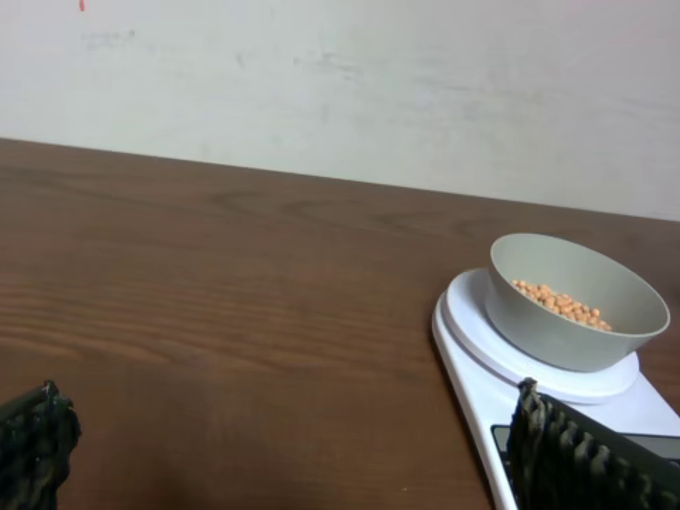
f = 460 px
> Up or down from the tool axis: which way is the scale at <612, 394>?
down
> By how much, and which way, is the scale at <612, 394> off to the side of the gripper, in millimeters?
210 millimeters to the right
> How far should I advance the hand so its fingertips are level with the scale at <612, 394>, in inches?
6.3 inches
